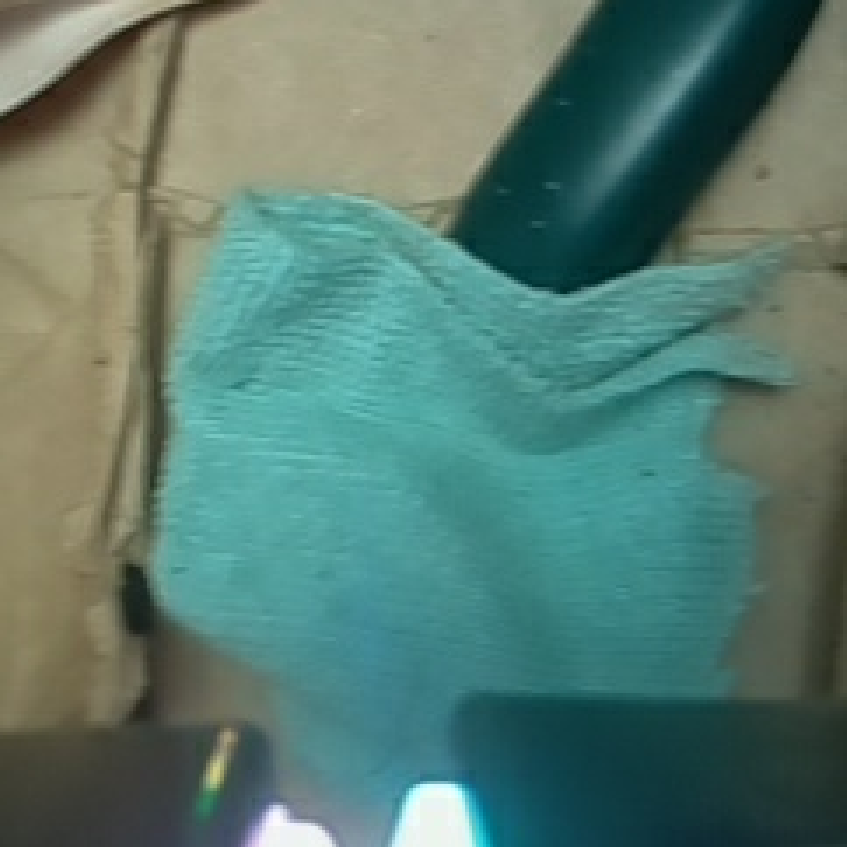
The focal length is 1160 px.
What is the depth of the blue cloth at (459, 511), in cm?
16.5
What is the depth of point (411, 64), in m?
0.163
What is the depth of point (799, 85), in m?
0.157
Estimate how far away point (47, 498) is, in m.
0.175
